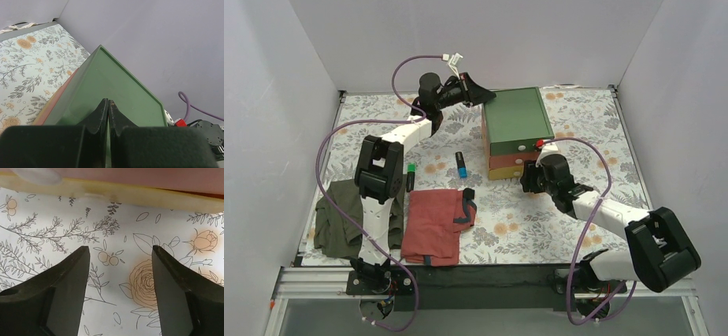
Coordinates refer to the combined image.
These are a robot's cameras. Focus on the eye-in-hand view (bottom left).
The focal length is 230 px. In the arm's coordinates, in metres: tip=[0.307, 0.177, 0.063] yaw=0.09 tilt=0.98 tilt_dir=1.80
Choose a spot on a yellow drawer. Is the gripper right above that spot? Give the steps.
Yellow drawer: at (156, 194)
Going straight down, the gripper lands at: (131, 249)
Gap right in the picture ≈ 0.024 m
Gap up in the picture ≈ 0.035 m
Picture right, in the arm's axes = (cos(yaw), sin(yaw)) = (cos(0.09), sin(0.09)) = (0.996, 0.090)
Picture up, in the arm's axes = (-sin(yaw), cos(yaw)) = (-0.090, 0.996)
Move = gap right · picture right + gap up · picture up = 0.024 · (0.996, 0.090) + 0.035 · (-0.090, 0.996) = (0.021, 0.037) m
Goal = tip + move = (0.307, 0.177) + (0.021, 0.037) = (0.328, 0.214) m
Length of the move = √(0.021² + 0.037²) = 0.043 m
Lined up (within 0.02 m)? 0.043 ≥ 0.02, so no
